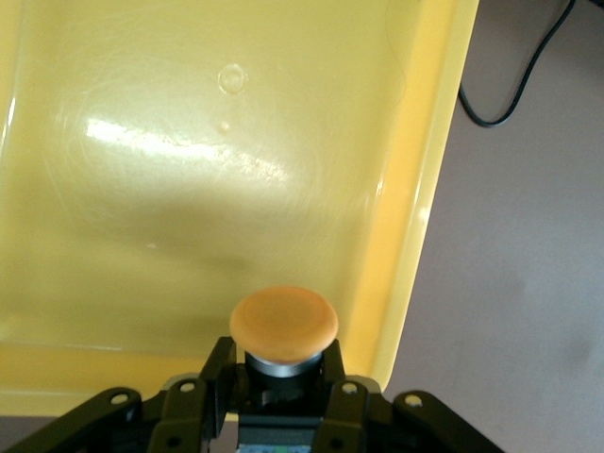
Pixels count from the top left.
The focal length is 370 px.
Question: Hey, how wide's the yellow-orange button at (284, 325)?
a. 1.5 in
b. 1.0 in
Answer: a

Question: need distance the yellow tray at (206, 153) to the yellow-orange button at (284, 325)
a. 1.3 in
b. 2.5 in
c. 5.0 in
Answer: c

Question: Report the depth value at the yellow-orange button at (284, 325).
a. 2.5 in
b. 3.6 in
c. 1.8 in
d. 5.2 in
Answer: d

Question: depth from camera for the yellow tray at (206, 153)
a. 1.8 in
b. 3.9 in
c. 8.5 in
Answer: c

